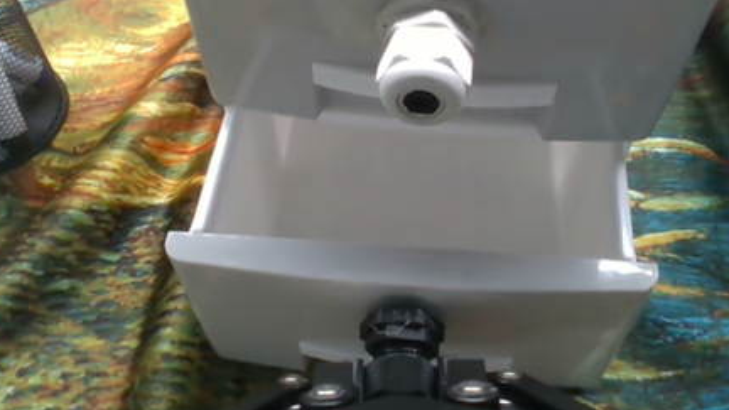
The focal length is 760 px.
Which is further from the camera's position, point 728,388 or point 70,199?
point 70,199

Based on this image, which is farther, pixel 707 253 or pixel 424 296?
pixel 707 253

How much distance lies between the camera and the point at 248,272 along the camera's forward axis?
8.82 inches

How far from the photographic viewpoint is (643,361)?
0.353 meters

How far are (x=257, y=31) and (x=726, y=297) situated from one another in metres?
0.259

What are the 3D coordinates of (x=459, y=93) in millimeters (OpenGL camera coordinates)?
(28, 33, -222)

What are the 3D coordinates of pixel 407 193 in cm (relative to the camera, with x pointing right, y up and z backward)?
(2.2, 0.6, -38.9)

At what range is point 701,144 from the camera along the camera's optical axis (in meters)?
0.428

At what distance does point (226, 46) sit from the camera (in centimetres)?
27.1

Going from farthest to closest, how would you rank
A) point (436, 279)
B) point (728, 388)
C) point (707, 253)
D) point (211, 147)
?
point (211, 147), point (707, 253), point (728, 388), point (436, 279)

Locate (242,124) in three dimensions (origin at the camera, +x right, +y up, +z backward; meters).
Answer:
(-0.053, 0.035, -0.334)

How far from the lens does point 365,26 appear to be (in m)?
0.251

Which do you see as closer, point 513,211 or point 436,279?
point 436,279

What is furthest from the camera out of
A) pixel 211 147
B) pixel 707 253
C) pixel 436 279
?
pixel 211 147

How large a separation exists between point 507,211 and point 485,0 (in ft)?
0.541

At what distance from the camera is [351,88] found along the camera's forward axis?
280mm

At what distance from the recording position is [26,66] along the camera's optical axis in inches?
16.18

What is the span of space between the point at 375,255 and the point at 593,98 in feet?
0.366

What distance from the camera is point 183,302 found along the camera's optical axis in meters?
0.372

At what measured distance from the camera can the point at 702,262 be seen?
380mm

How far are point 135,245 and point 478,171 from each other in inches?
6.93

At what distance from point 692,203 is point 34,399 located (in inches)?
13.27

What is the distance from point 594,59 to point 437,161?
15.1 cm
